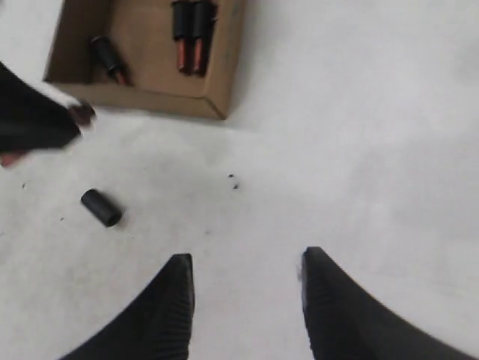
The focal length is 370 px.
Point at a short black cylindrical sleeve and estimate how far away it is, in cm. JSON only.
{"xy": [102, 207], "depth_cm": 31.9}
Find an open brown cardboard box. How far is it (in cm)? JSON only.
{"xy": [150, 97], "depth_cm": 29.3}
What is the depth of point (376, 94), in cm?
29.7
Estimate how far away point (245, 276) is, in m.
0.291
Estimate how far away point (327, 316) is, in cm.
8.8
